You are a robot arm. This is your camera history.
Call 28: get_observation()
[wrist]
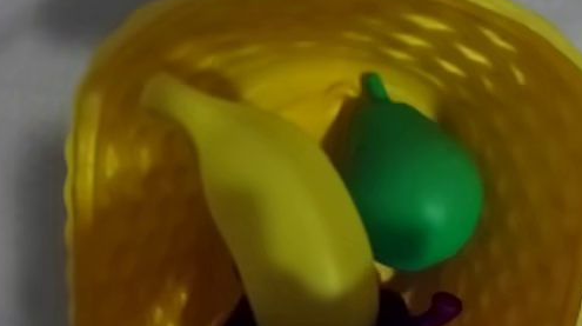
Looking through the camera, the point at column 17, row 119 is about ten inches away.
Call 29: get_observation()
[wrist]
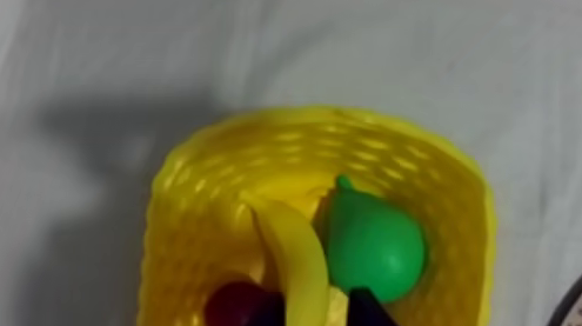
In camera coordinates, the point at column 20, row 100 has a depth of fourteen inches.
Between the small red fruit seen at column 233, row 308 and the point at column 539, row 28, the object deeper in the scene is the point at column 539, row 28.
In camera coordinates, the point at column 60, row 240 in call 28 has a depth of ten inches.
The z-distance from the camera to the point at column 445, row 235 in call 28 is seven inches.
